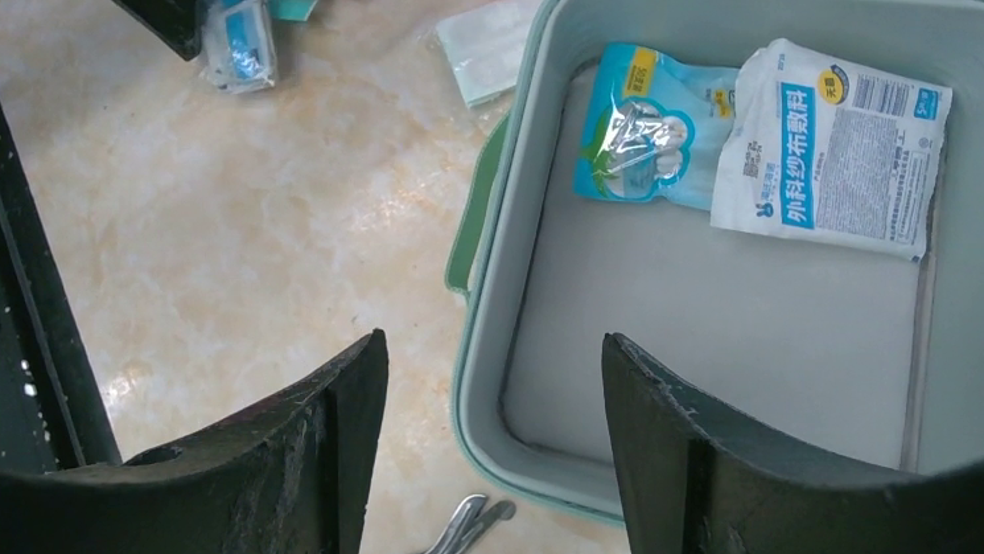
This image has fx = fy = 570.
Query: Putting the teal packet located at (x=662, y=99) and the white printed packet located at (x=828, y=161) in a lunchbox without changing their sideways order in the image, on which side does the teal packet located at (x=662, y=99) end up: right or left?
Result: Left
Query: If I tell someone standing where the camera is to look left of the teal packet located at (x=662, y=99) to find the white printed packet located at (x=828, y=161), is that correct advice?
Result: No
